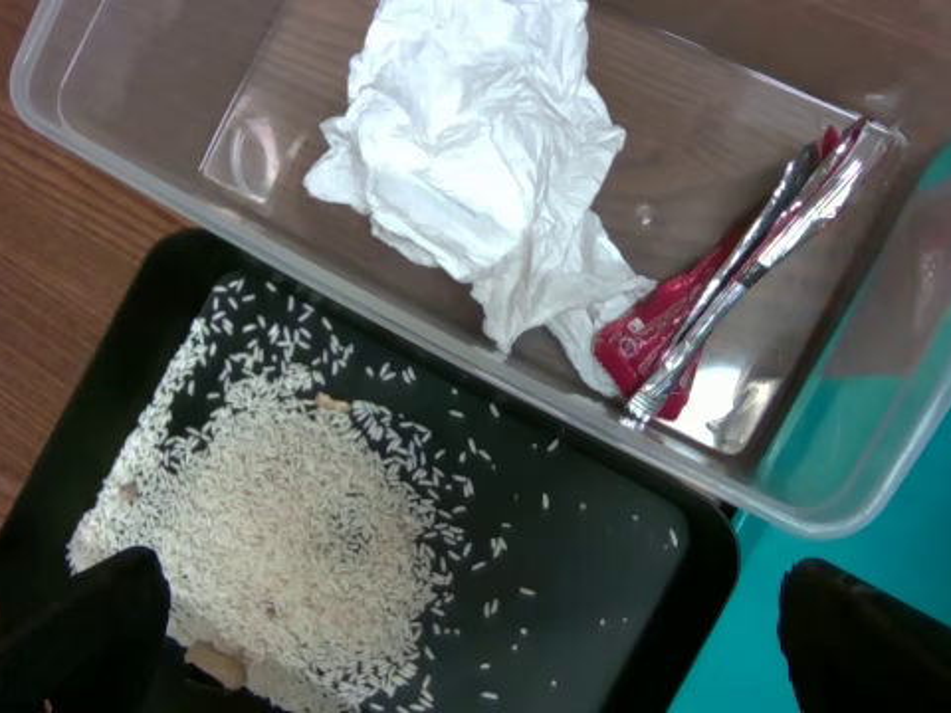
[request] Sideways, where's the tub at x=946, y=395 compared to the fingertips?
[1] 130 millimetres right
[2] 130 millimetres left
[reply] [1]
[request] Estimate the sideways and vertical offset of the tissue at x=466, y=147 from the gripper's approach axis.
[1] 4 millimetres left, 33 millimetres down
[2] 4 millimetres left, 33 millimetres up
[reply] [2]
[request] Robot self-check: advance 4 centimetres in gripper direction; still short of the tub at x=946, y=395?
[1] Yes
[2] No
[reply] [1]
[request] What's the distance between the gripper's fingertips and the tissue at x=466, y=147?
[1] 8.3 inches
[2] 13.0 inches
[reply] [1]
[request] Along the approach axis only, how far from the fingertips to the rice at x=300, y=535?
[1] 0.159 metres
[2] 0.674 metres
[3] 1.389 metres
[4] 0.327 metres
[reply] [1]
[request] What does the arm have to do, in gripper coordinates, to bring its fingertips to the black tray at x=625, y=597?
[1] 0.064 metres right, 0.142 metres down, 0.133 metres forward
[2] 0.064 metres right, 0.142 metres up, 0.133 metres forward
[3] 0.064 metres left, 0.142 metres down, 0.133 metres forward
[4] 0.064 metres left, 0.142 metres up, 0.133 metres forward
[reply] [1]
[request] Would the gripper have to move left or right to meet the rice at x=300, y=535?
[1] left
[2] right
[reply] [1]
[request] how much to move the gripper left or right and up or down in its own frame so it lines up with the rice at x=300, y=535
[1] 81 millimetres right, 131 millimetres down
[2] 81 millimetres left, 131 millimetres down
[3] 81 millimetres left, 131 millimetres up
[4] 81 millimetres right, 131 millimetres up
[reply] [2]
